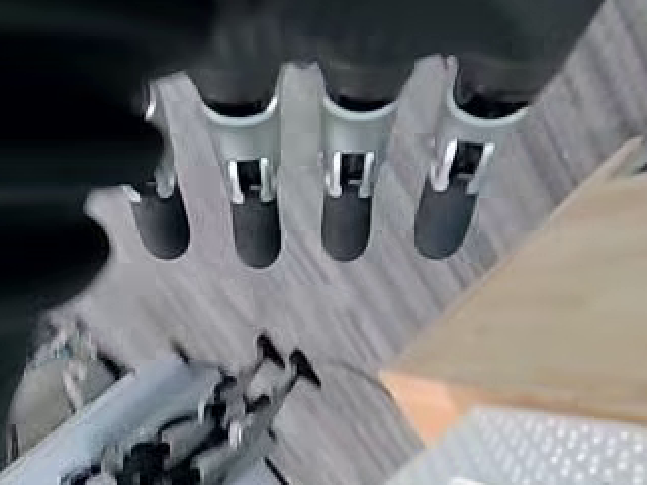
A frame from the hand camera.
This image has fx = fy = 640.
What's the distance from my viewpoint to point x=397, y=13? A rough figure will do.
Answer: 10cm.
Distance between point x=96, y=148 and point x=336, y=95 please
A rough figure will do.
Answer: 8cm.
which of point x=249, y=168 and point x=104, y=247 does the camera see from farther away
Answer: Point x=249, y=168.
